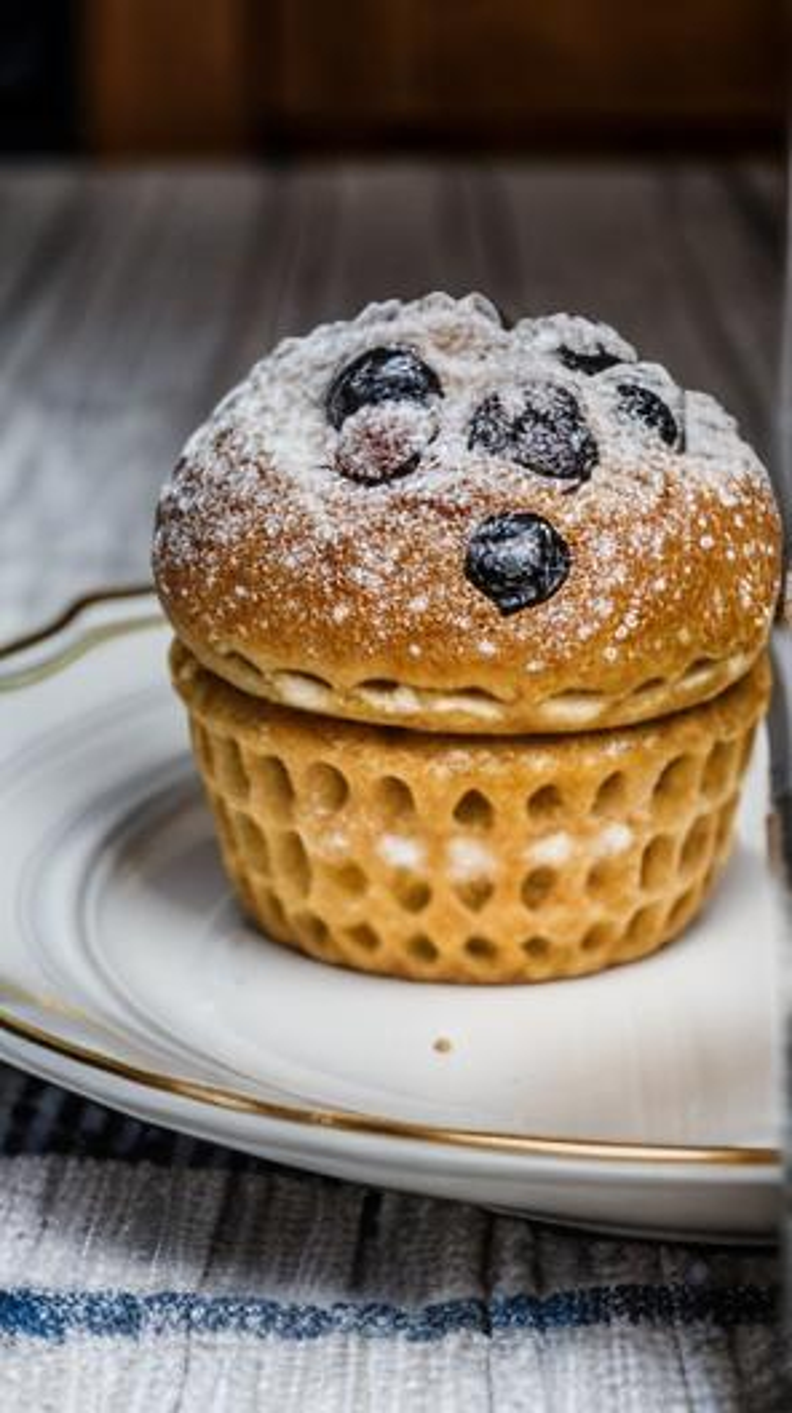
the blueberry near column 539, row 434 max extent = 1.5 cm
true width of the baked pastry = 7.0 cm
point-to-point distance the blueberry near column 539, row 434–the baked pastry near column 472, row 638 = 2.5 cm
